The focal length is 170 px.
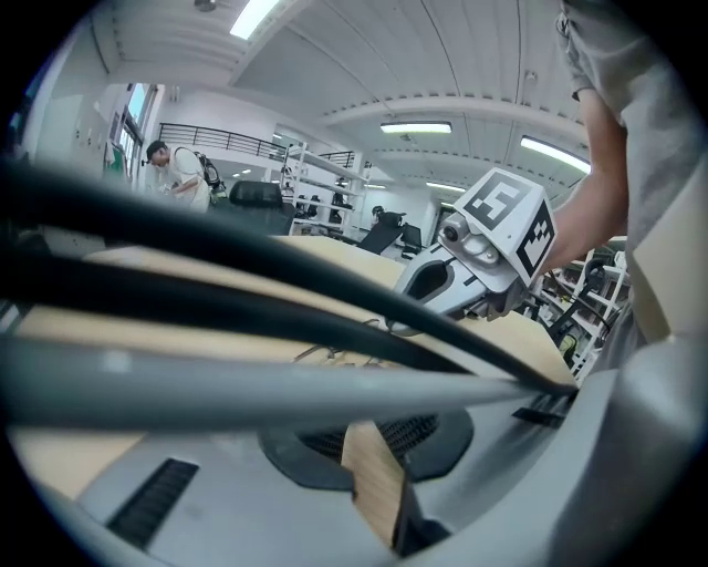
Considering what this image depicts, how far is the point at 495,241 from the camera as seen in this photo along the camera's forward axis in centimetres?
10.3

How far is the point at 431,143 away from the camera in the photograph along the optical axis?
2873mm

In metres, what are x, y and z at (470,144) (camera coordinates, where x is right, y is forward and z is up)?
(2.269, 2.341, 2.721)

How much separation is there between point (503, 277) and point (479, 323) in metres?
0.320

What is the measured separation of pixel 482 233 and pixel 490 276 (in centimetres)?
3.7

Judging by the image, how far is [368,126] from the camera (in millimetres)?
2784

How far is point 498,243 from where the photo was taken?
0.100 meters

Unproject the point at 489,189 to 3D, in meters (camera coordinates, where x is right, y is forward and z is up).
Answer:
(0.121, 0.116, 0.084)

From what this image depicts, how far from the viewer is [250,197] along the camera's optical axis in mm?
934

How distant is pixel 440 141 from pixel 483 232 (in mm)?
4220

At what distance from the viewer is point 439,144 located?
2804 millimetres

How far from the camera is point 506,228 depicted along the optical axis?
96mm

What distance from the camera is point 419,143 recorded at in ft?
9.962

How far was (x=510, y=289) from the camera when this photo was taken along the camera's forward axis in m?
0.115

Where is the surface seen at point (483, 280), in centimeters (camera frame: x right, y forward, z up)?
(11.0, 12.3, 0.1)
